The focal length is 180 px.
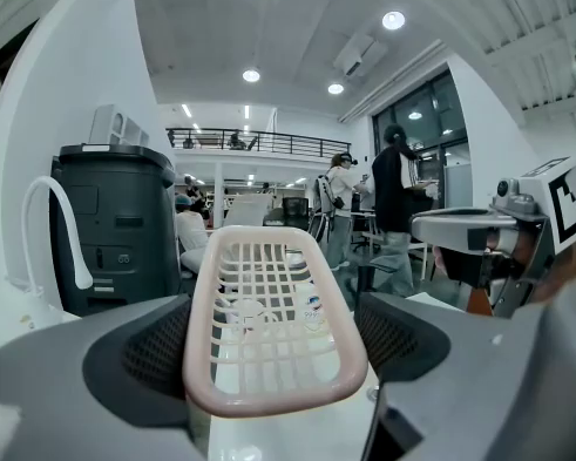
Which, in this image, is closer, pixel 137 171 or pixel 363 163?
pixel 137 171

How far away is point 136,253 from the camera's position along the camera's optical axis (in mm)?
598

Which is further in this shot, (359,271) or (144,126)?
(144,126)

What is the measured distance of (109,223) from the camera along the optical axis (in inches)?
20.44

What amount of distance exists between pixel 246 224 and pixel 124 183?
2.632ft

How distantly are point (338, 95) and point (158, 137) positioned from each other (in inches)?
240.85

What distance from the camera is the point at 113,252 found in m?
0.537

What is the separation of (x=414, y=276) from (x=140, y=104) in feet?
15.160

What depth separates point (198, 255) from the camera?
3.456 ft

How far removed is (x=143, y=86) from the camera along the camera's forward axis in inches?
64.69

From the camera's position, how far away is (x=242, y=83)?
4.599 m

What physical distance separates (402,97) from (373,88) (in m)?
0.998

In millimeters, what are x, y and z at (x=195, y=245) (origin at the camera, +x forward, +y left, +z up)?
(1570, 888, -160)

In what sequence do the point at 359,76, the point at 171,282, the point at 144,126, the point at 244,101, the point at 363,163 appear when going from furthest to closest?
the point at 363,163
the point at 244,101
the point at 359,76
the point at 144,126
the point at 171,282

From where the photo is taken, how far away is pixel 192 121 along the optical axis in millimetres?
5490

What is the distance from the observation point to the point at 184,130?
16.564 feet

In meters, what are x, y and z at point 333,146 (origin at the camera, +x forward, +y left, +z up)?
(6.346, -1.828, 3.263)

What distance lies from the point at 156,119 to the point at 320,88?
17.696ft

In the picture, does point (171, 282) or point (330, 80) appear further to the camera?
point (330, 80)

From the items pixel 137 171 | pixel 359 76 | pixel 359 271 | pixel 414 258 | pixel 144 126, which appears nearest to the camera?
pixel 359 271

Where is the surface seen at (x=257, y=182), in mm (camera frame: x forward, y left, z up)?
(6420, 1145, 1819)

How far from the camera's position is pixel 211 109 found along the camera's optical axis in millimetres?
5214

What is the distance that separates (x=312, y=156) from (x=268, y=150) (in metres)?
1.622
